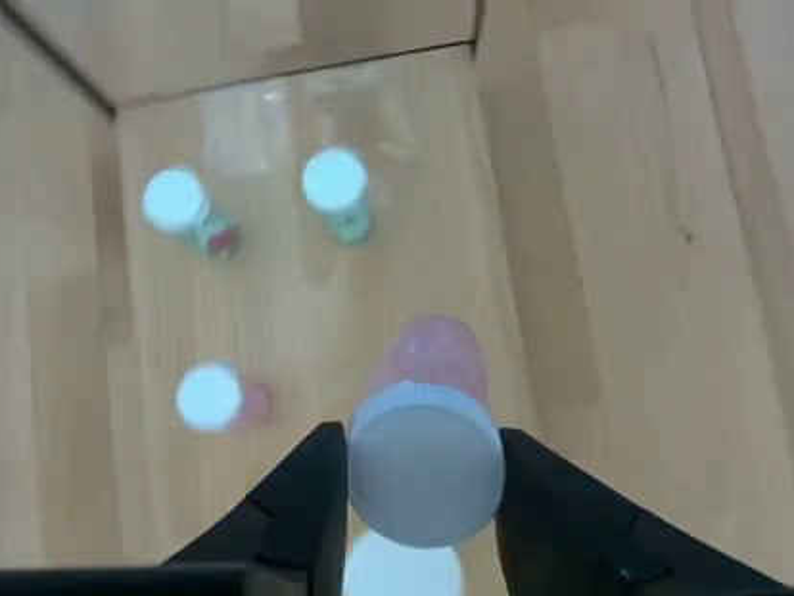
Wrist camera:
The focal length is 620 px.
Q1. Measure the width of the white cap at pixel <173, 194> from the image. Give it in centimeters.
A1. 2.8 centimeters

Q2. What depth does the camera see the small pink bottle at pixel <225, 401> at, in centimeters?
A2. 25.3 centimeters

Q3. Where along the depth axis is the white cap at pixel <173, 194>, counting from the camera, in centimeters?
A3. 26.5 centimeters

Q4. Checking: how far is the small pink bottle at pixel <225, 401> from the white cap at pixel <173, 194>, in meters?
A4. 0.092 meters

